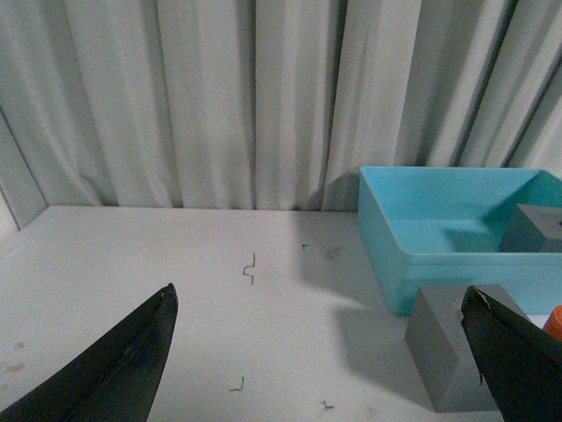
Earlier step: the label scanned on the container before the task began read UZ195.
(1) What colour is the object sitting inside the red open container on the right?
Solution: The open container is light blue, not red, and the object inside it is grey.
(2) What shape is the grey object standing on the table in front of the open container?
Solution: A rectangular block
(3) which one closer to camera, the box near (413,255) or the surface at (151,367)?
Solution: The nearer to the camera, of the box near (413,255) and the surface at (151,367), is the surface at (151,367).
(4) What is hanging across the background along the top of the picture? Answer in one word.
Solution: Curtain
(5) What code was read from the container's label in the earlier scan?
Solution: The code read from the container's label was UZ195.
